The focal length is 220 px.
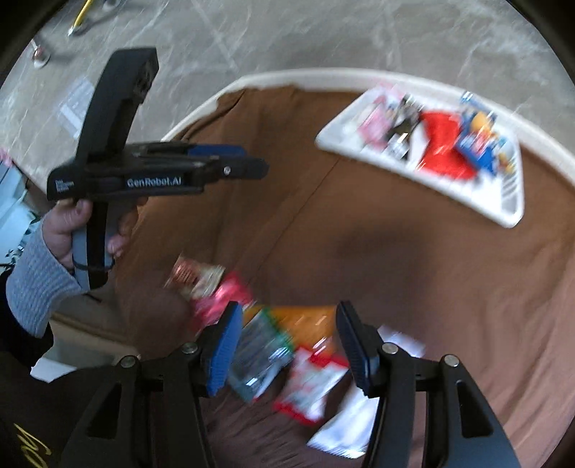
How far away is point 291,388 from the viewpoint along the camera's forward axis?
15.5 centimetres

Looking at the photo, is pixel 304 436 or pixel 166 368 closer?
pixel 166 368

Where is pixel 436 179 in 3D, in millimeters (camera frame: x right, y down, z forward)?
(151, -71, 181)

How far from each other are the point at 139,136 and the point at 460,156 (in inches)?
24.41

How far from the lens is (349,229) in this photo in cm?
22.1

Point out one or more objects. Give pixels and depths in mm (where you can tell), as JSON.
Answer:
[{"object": "white wrapper", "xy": [345, 428], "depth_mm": 123}, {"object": "clear-fronted pack", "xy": [262, 356]}, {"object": "orange bag", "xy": [309, 320], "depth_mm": 188}, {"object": "red-and-white pouch", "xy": [313, 385], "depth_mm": 149}, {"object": "tan-and-red packet", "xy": [196, 277], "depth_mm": 249}, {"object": "pink packet", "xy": [223, 299]}]

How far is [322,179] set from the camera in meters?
0.264

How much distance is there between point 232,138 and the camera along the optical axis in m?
0.386

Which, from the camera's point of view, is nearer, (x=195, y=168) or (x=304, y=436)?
(x=195, y=168)

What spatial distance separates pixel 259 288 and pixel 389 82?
0.390 metres

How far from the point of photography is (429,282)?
0.169m

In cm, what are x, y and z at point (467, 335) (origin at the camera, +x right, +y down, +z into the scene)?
(15.5, 7.5, 13.3)

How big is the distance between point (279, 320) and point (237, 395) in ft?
0.290

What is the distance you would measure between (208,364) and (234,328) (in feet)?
0.104

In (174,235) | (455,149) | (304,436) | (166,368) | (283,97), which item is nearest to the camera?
(166,368)

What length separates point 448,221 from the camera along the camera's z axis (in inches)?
7.18

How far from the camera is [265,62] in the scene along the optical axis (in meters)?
0.400

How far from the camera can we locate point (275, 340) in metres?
0.179
